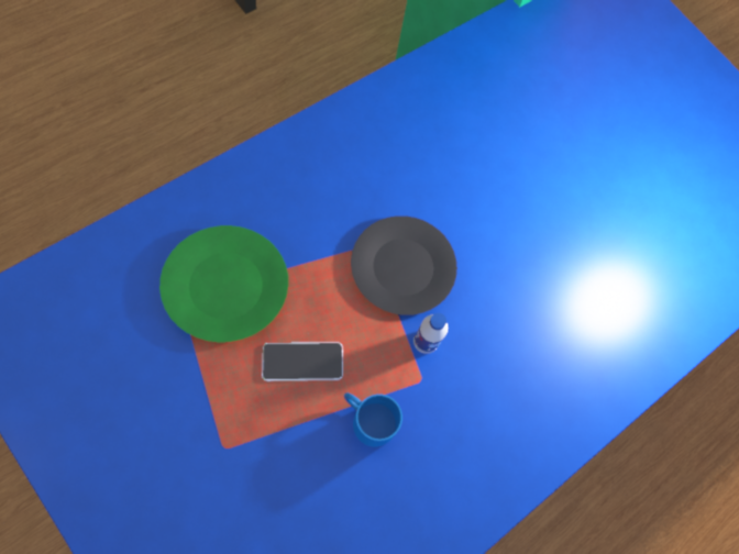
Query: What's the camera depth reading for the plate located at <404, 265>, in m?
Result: ~1.48 meters
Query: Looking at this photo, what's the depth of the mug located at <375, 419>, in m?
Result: ~1.36 meters
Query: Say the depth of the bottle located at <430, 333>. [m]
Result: ~1.33 meters
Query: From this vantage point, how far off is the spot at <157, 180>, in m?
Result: ~2.36 meters
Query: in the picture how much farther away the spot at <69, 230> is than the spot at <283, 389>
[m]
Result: ~0.90 meters
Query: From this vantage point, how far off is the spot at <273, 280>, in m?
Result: ~1.44 meters
